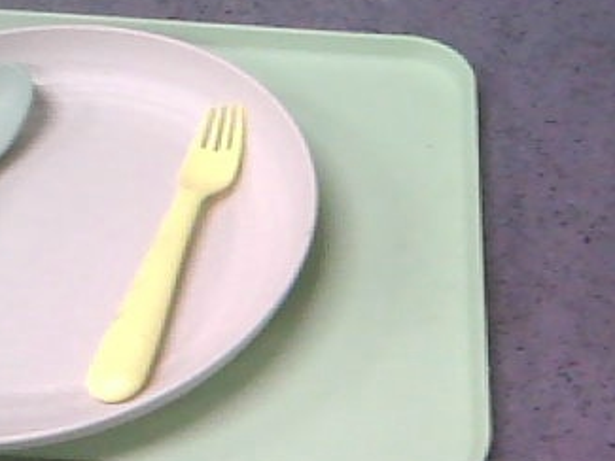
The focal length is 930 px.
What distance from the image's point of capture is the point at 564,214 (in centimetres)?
40.7

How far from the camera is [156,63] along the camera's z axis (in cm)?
44.9

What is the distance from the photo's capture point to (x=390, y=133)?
442mm

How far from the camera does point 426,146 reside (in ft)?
1.426

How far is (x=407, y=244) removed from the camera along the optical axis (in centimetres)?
39.3

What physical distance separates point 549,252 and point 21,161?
0.772 ft

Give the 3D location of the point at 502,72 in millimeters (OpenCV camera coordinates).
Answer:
(99, -80, 473)

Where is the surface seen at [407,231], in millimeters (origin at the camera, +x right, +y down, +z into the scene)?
(43, 0, 398)

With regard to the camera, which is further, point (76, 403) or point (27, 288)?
point (27, 288)

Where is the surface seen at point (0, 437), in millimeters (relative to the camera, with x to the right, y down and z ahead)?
(-97, 66, 302)

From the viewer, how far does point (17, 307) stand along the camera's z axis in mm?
374

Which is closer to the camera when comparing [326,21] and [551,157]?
[551,157]

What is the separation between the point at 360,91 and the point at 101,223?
14.4cm

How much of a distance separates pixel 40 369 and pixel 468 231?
0.180m

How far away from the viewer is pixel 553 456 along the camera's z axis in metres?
0.327

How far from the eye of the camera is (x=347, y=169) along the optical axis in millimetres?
425

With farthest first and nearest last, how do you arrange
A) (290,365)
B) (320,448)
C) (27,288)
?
1. (27,288)
2. (290,365)
3. (320,448)

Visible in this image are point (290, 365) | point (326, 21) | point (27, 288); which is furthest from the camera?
point (326, 21)

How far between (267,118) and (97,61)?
0.096m

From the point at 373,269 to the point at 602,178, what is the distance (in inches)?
4.74

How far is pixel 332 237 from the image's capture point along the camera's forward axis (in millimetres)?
397

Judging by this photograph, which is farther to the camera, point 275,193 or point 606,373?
point 275,193

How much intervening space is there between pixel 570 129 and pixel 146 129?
0.655 ft
